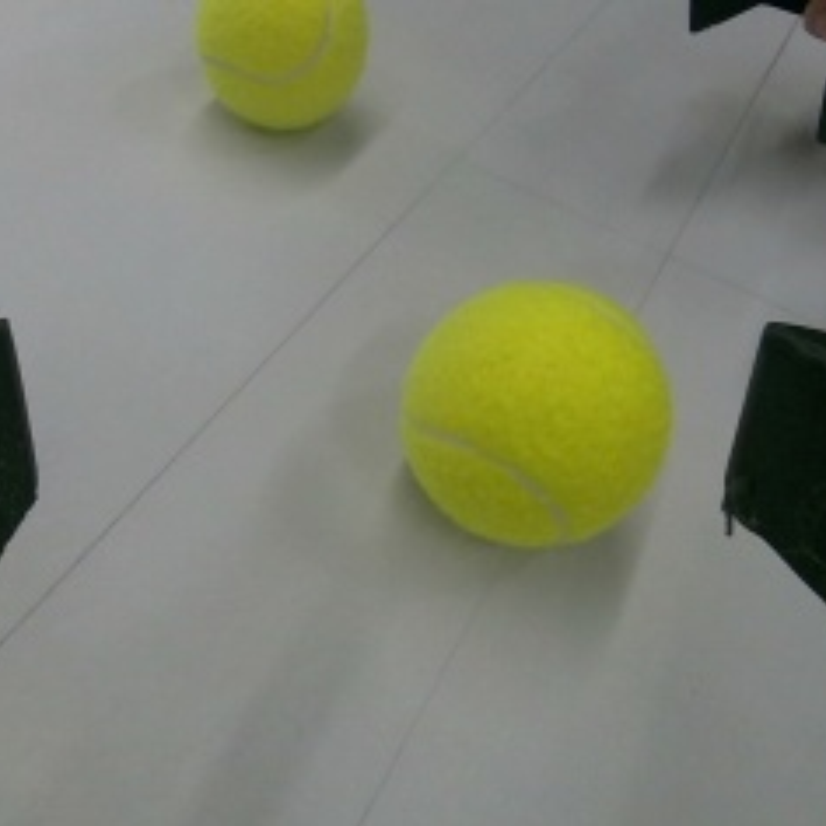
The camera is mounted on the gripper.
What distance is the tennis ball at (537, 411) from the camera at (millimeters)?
165 mm
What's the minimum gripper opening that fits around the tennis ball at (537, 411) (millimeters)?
62 mm
